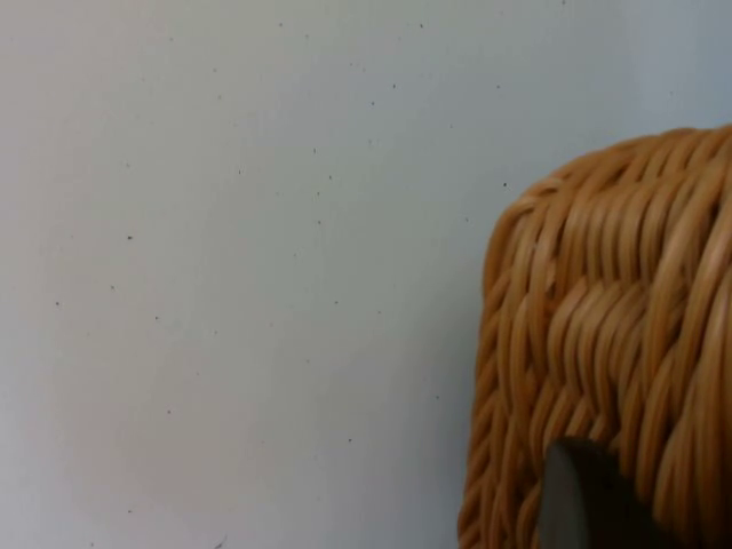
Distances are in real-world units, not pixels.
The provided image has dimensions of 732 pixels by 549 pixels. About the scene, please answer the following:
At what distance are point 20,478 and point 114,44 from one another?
126mm

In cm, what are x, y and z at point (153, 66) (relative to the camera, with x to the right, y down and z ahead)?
(-6.4, -6.5, 21.0)

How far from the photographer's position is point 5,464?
0.644ft

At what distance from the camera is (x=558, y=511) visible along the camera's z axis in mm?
104

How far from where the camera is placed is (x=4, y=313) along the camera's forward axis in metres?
0.19

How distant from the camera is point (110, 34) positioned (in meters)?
0.20

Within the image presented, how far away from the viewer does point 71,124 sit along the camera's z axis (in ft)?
0.65

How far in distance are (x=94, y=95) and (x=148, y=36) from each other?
25 mm

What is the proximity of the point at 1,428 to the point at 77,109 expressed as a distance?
0.297 ft

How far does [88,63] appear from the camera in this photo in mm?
198

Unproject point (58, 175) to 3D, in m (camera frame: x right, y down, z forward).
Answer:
(-0.086, -0.031, 0.196)

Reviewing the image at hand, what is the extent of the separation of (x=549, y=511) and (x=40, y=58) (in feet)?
0.56

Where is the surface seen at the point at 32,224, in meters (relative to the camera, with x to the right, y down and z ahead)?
(-0.092, -0.017, 0.193)

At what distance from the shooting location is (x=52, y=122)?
0.634 feet

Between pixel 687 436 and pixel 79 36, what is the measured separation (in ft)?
0.60

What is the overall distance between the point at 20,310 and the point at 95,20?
0.08 metres

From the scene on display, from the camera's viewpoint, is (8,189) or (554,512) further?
(8,189)

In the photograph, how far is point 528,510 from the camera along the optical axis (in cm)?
13.9

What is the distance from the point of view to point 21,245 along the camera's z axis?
192 mm
